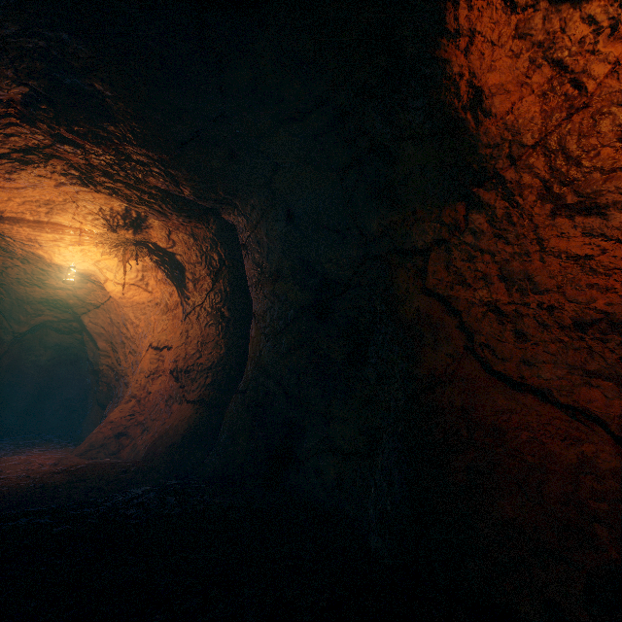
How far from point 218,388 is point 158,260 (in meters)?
3.76

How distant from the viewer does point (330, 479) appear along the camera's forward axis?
11.5 ft

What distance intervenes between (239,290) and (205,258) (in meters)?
1.05

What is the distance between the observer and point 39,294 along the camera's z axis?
8.95m

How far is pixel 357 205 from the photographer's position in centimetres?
445

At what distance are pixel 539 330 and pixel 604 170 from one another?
1460 mm

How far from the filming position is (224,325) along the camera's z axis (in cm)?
621

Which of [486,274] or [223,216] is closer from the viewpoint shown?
[486,274]

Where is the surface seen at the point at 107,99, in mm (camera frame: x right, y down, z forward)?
(-2468, -2562, 3770)

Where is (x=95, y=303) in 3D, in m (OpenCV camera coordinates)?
(-6.46, -0.22, 9.34)

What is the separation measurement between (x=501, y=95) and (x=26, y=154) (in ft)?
20.6

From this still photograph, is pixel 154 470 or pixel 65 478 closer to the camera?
pixel 65 478

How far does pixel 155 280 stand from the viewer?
795 centimetres

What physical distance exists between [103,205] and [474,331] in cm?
708

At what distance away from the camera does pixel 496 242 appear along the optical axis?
3.12 metres

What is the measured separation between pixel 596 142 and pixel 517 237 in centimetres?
93

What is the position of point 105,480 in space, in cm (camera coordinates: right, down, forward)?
(-280, 231, 424)

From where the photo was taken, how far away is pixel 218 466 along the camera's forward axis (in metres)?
4.19

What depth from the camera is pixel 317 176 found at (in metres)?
4.64

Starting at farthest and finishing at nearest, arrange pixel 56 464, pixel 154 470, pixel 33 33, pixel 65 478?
pixel 56 464 > pixel 154 470 > pixel 65 478 > pixel 33 33

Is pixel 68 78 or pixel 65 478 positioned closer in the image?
pixel 68 78

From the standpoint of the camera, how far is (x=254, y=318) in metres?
5.69

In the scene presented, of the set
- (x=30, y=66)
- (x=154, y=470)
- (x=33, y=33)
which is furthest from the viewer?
(x=154, y=470)
